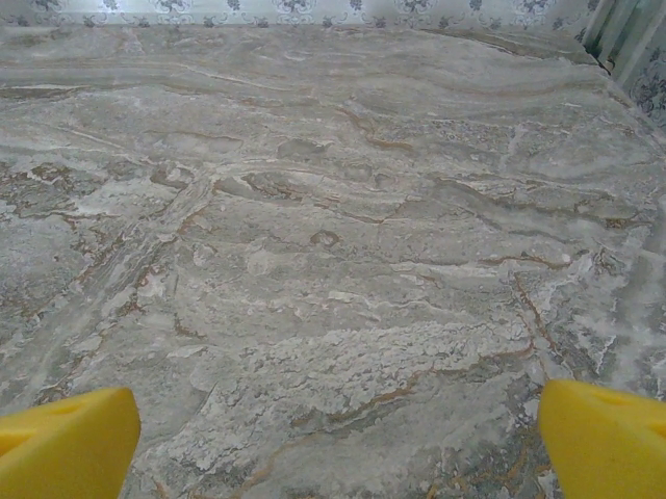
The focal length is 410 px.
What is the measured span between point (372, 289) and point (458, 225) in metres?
0.065

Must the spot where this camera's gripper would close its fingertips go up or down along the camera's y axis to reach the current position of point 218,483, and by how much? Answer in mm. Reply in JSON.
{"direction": "down", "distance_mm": 47}

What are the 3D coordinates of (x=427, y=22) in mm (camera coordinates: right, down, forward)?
(92, -226, 399)

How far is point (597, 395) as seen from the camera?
3.15 inches

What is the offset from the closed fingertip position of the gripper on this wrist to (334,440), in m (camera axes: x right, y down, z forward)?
(-0.001, 0.036, 0.057)

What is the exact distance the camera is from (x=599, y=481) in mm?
75

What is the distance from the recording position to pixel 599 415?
0.242ft

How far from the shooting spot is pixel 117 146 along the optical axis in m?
0.262

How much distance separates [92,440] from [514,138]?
281mm

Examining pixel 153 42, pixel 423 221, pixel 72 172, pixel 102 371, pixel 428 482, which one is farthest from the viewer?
pixel 153 42

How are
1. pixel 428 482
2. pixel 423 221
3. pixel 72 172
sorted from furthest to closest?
pixel 72 172 → pixel 423 221 → pixel 428 482

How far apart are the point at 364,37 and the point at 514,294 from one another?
28.5 cm

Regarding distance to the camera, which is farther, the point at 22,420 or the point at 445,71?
the point at 445,71

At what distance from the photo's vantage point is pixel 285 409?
158 mm

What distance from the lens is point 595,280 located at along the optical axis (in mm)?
199

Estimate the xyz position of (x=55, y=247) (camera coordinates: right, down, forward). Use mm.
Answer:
(-144, -1, 208)

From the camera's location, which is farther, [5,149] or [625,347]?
[5,149]

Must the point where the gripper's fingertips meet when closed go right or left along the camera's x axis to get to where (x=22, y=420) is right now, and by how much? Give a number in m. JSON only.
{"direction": "left", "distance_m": 0.059}

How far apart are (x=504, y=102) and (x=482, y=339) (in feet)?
0.673

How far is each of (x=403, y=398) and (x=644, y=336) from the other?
0.377 ft

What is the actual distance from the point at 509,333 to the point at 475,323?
1.5 centimetres

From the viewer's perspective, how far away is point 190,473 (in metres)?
0.143

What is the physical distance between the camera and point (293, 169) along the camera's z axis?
0.249 meters

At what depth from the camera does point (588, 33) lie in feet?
1.319

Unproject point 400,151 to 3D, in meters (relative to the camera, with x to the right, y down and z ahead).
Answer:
(0.042, -0.064, 0.262)

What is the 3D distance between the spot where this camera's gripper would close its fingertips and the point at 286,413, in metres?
0.072

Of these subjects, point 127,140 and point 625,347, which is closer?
point 625,347
